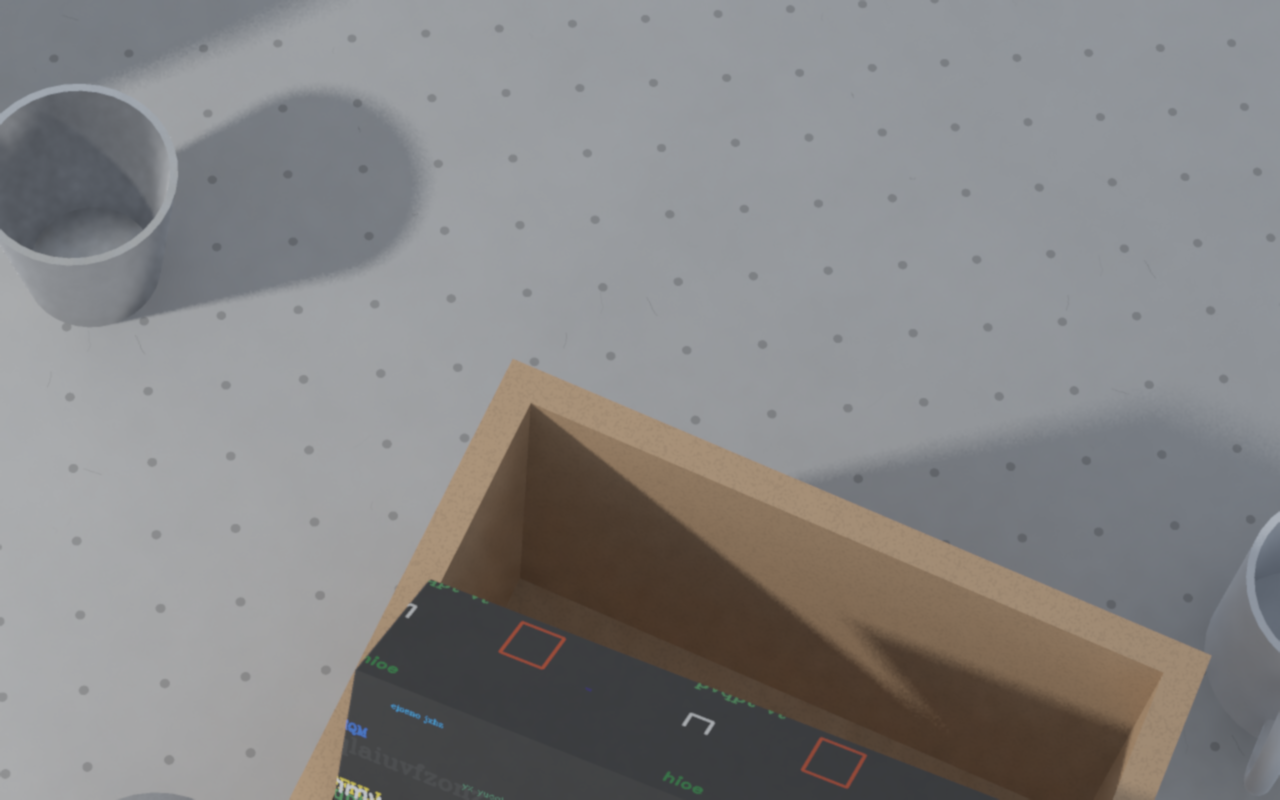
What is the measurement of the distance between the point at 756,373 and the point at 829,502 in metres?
0.21

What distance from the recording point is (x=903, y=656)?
1.28 meters

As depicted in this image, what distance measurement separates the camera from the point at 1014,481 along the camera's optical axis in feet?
4.62

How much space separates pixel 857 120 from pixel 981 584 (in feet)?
1.05

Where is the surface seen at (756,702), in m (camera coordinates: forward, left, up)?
(1.360, -0.045, -0.116)

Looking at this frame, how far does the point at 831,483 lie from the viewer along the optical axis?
55.20 inches

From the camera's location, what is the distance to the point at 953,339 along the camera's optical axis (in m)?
1.43

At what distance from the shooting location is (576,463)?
125.3cm

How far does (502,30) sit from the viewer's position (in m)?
1.48

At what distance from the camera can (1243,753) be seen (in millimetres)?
1365

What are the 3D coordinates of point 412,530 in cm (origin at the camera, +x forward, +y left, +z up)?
(138.4, 8.9, -5.1)

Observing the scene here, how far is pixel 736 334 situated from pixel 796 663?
0.16m

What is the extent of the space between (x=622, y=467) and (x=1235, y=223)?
13.72 inches

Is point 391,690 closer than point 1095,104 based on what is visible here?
Yes

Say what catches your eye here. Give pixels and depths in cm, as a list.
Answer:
- cup (85, 200): 142.5 cm

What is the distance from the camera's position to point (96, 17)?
147.0cm

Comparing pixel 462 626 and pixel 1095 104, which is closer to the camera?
pixel 462 626

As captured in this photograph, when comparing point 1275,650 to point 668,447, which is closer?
point 668,447
